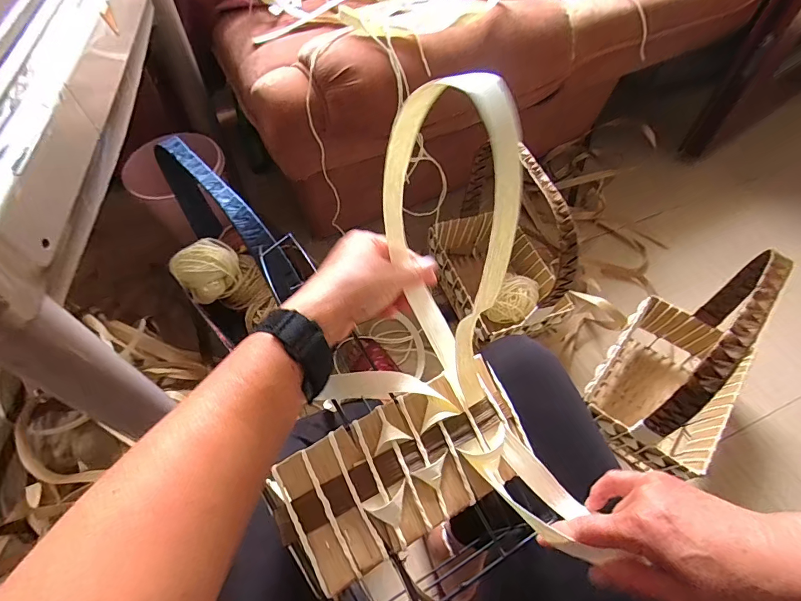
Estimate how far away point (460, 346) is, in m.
0.295
